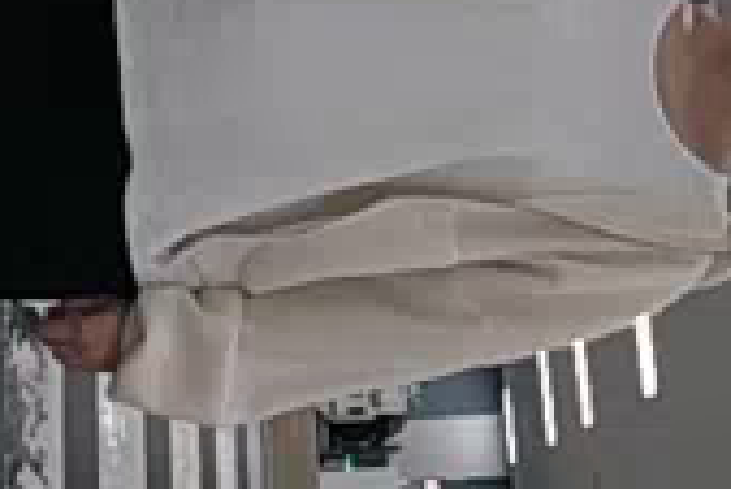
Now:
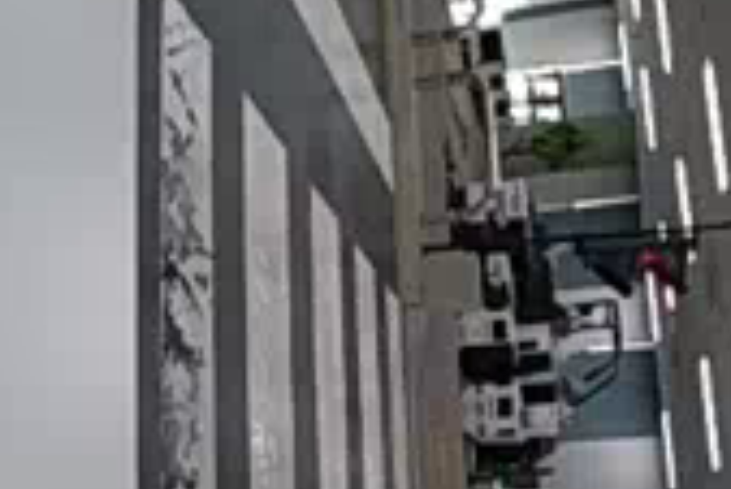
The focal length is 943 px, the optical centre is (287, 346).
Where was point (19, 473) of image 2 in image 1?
out of view
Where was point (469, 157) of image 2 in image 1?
hidden
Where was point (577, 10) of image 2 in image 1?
hidden
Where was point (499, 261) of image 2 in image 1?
hidden
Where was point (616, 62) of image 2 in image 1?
hidden
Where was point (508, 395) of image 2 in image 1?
hidden
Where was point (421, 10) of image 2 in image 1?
out of view
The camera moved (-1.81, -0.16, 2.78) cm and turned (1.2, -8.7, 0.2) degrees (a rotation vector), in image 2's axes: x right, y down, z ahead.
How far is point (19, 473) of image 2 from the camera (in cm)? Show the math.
Same point in image 1: out of view, so can't triangulate
Estimated depth ~ 51.2 cm
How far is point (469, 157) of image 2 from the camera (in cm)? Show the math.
Same point in image 1: hidden, so can't triangulate
Estimated depth ~ 1065.4 cm
